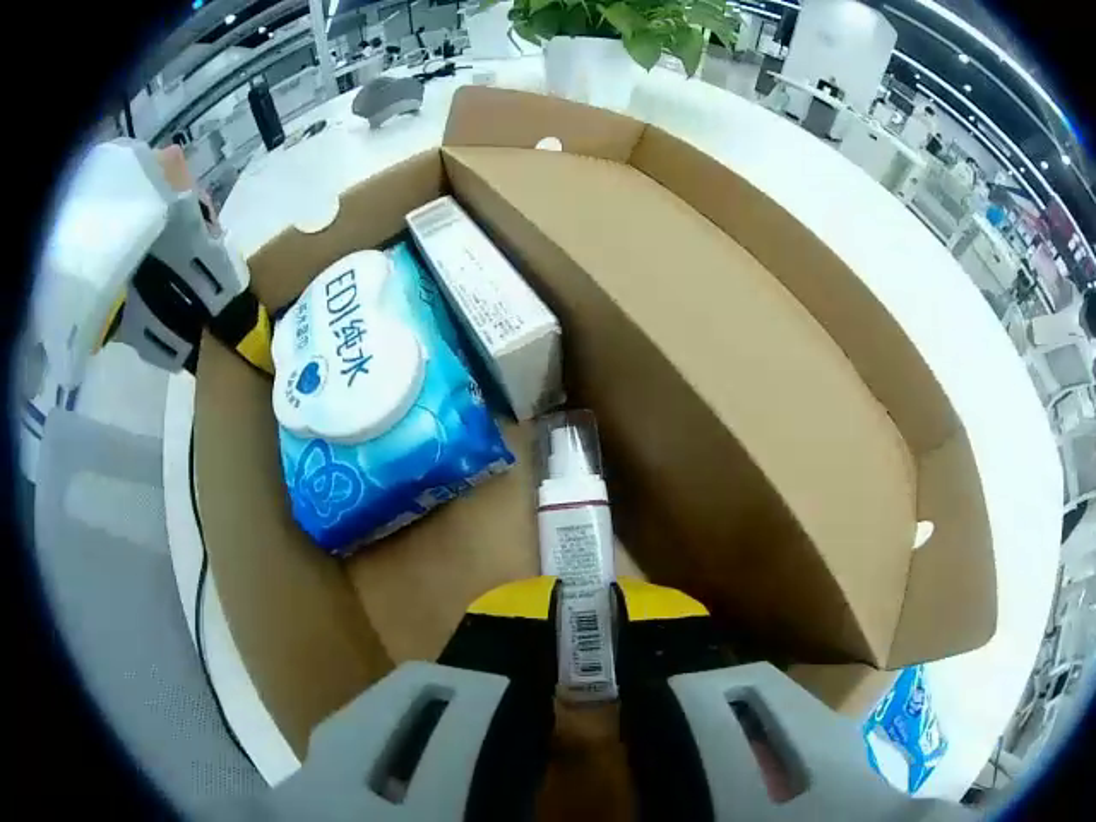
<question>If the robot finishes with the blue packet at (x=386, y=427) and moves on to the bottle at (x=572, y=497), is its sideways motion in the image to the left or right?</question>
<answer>Right.</answer>
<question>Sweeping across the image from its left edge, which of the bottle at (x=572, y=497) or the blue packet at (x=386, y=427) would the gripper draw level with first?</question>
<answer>The blue packet.</answer>
